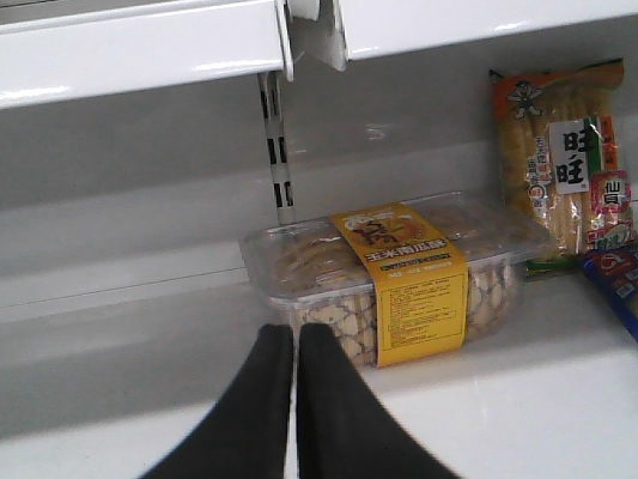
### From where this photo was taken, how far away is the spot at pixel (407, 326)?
About 460 mm.

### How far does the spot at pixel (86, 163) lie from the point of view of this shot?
About 582 mm.

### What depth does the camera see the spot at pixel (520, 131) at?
About 578 mm.

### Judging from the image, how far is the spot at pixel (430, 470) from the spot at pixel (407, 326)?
About 396 mm.

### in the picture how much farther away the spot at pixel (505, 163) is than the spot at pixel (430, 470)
About 529 mm.

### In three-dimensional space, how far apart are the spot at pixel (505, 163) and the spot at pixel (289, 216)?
About 228 mm.

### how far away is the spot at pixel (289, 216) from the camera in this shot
About 630 mm.

